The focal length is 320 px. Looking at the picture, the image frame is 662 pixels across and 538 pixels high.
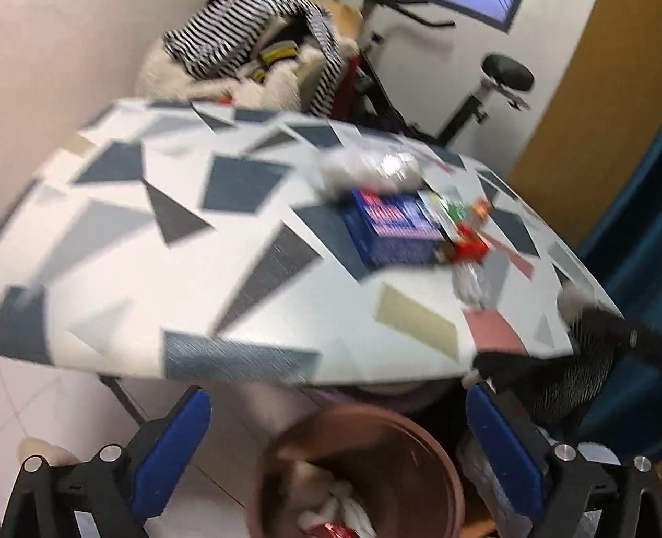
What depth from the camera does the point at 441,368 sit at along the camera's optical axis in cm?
26.1

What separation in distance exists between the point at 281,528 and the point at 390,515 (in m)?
0.183

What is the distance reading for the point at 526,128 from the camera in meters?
1.111

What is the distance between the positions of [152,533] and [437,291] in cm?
67.2

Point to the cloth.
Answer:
[563,385]

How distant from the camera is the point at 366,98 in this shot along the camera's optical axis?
4.088 feet

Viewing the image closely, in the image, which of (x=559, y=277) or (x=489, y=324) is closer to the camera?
(x=489, y=324)

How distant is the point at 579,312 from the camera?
16.0cm

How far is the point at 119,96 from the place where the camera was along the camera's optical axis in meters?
0.814

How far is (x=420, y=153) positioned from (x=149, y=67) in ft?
2.820

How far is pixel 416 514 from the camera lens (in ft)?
1.186

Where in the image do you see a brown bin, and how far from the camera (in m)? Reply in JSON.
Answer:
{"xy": [435, 474], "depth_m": 0.347}

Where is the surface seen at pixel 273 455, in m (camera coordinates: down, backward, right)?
(0.201, -0.304, -0.064)

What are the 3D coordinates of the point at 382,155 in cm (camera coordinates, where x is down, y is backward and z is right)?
(-13.2, -35.2, 5.9)

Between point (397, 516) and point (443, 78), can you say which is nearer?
point (397, 516)

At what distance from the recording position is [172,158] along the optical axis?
1.287ft

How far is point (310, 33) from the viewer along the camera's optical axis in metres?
0.752

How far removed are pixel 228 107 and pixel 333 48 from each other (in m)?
0.422

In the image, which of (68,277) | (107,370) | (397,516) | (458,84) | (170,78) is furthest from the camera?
(458,84)
